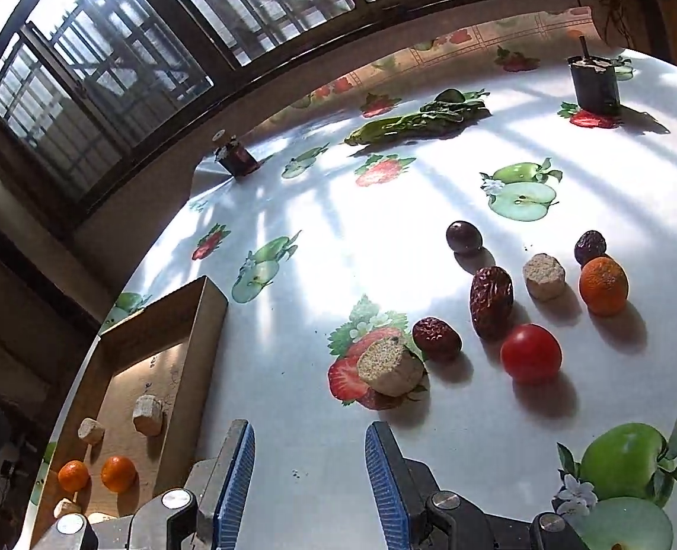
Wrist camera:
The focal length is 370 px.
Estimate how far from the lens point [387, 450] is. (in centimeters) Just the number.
9.4
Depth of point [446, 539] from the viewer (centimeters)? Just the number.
6.2
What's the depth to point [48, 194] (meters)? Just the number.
1.612
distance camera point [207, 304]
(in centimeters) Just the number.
32.2
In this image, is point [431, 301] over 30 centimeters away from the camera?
no
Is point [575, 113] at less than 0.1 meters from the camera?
no
